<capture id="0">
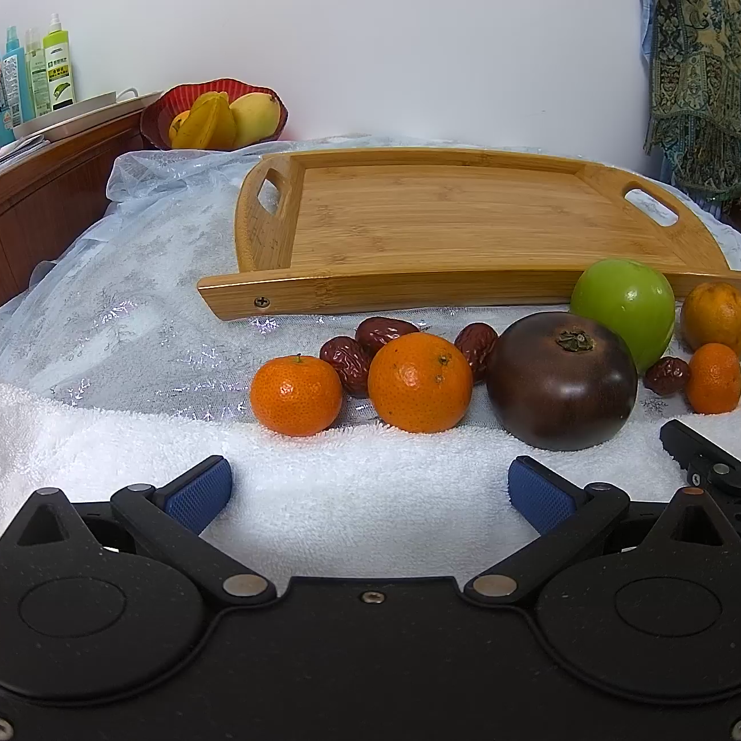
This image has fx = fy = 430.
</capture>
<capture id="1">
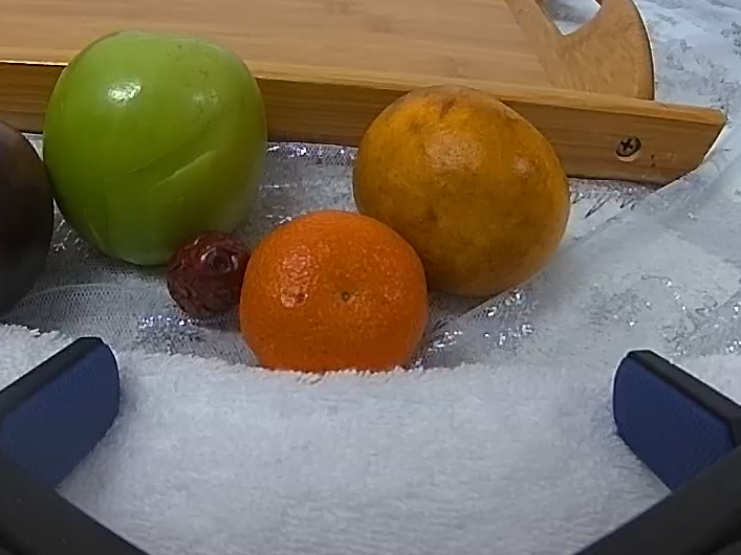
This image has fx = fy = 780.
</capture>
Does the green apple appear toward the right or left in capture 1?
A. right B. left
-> B
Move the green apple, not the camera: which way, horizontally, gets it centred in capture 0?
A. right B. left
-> B
